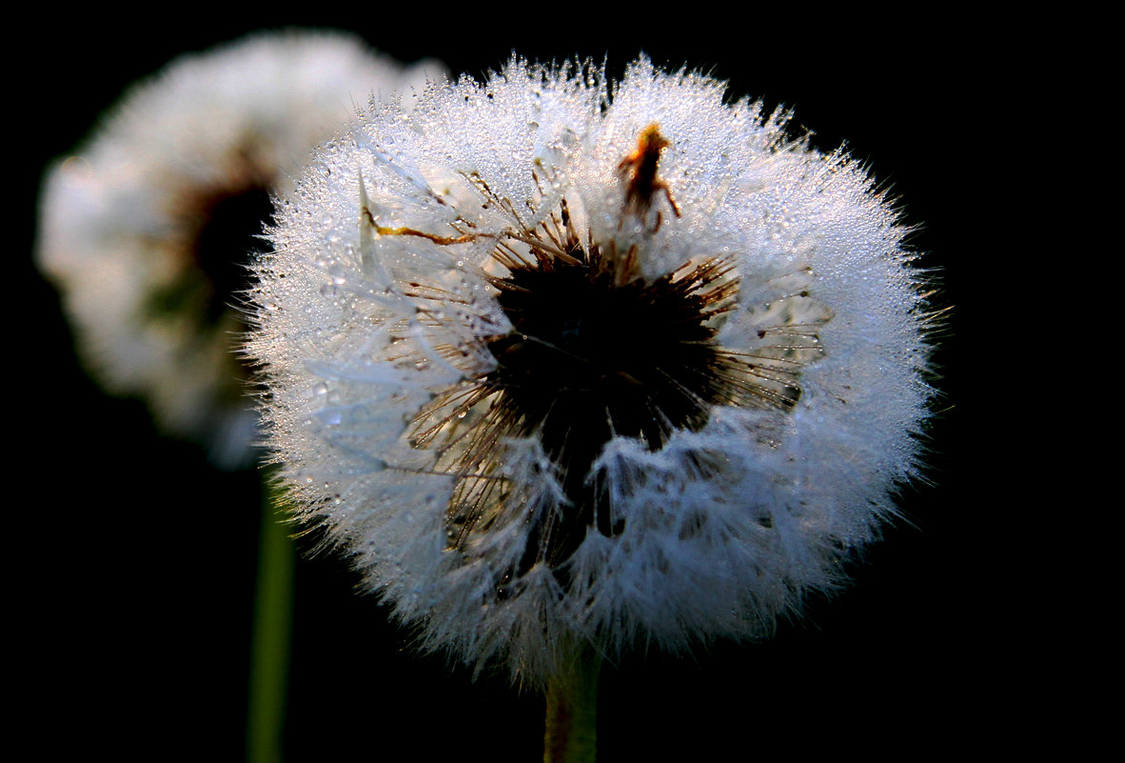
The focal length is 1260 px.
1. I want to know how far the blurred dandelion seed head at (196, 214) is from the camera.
approximately 95mm
